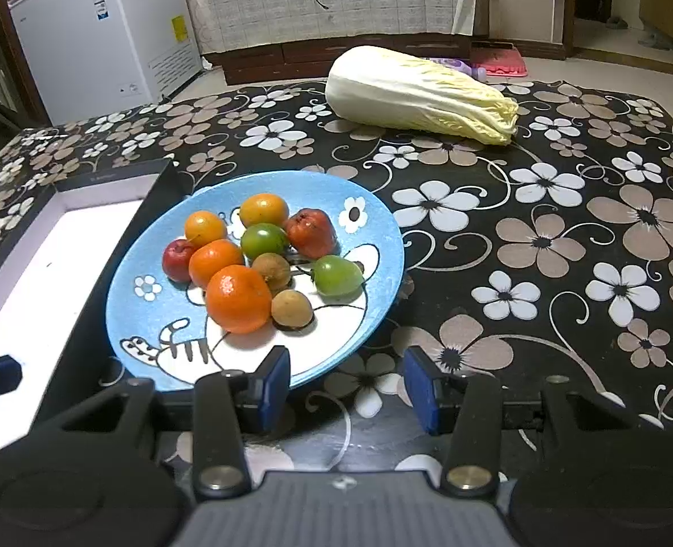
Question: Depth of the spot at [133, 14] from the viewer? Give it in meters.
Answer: 1.505 meters.

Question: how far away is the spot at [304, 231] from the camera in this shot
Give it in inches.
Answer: 11.2 inches.

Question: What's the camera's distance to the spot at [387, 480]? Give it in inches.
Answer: 2.3 inches.

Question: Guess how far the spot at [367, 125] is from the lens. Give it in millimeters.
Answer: 455 millimeters.

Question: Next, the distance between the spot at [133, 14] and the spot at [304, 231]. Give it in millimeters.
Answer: 1904 millimeters.

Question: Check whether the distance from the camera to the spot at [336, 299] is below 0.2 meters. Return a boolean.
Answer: False

